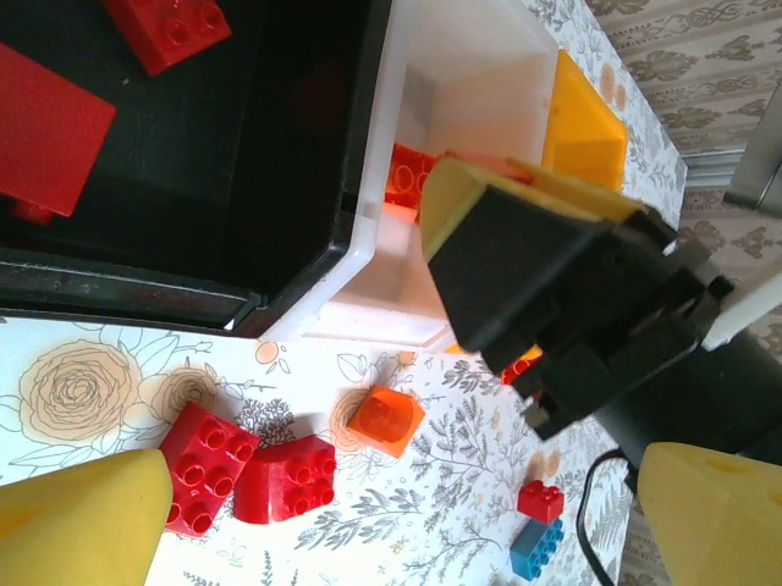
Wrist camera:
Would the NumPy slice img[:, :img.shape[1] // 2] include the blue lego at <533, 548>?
no

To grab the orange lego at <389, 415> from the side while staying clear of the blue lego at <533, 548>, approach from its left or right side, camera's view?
left

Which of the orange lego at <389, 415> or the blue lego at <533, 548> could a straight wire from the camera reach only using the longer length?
the blue lego

